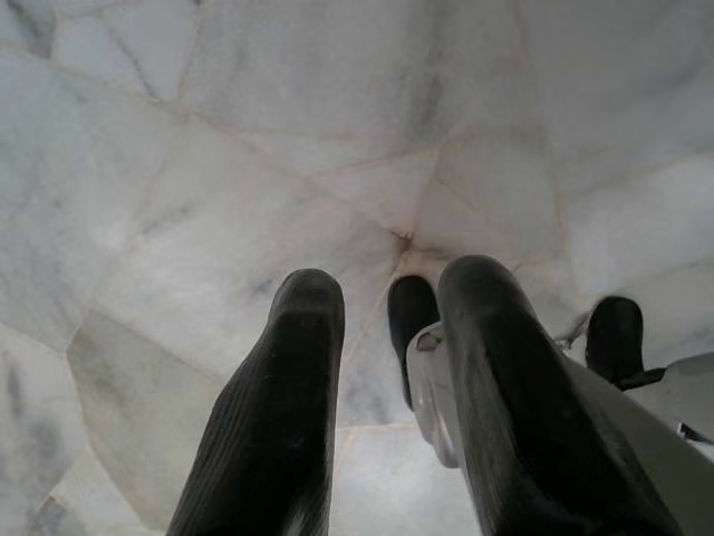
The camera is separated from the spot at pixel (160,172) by 65.9 centimetres.
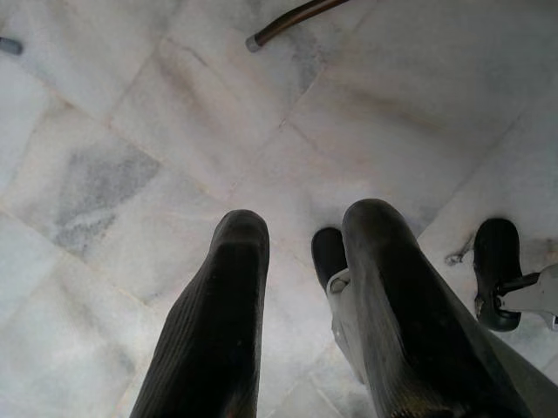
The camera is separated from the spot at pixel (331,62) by 63.6 centimetres.
